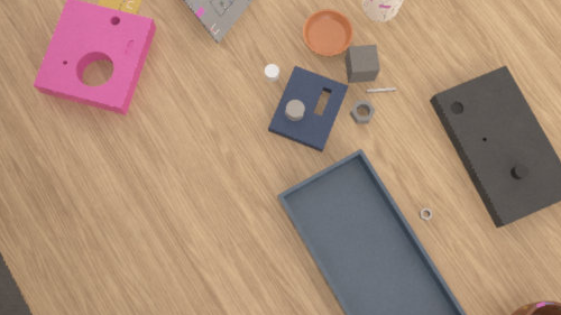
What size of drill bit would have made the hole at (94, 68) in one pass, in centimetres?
5
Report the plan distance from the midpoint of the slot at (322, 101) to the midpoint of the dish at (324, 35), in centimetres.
9
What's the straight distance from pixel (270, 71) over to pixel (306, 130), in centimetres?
9
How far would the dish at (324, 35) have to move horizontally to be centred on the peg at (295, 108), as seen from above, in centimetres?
12
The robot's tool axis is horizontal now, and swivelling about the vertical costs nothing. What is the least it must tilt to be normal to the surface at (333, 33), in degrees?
90
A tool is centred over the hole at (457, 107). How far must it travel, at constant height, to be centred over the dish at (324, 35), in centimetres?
18
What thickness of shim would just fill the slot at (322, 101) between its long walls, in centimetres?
1
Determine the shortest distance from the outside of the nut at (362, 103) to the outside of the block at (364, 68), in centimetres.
3
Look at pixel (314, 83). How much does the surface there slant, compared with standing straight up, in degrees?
90
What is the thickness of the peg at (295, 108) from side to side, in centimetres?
2
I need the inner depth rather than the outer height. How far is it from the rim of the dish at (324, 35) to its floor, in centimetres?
1
